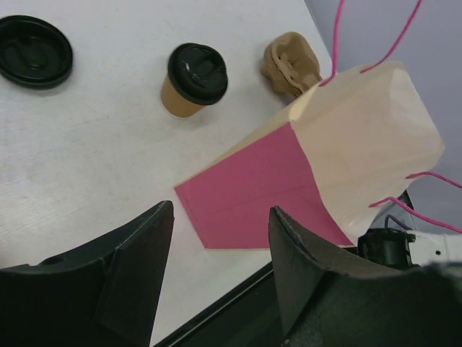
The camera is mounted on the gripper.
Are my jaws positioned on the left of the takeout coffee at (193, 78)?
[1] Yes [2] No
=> [2]
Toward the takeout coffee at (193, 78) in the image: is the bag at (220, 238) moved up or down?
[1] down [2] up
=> [2]
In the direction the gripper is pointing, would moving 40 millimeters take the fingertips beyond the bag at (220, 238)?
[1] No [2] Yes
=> [1]
